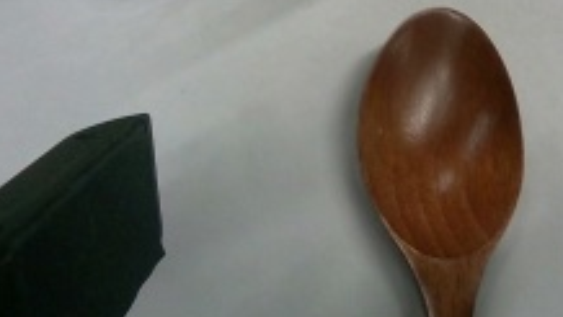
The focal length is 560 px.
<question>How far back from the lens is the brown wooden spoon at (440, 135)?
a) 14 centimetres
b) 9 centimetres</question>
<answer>a</answer>
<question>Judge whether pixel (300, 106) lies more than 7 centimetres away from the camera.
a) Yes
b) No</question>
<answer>a</answer>
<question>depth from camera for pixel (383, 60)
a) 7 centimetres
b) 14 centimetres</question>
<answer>b</answer>
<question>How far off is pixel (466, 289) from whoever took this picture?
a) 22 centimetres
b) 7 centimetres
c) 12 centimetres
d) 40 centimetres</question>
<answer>c</answer>
